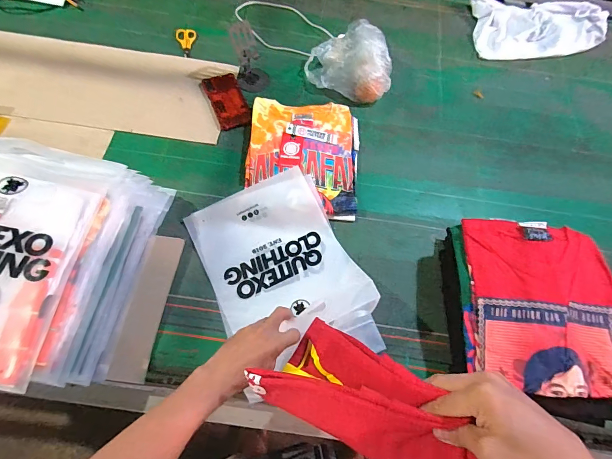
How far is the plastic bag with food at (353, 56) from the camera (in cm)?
83.1
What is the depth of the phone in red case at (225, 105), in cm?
80.1
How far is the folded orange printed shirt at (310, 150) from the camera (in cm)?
73.4
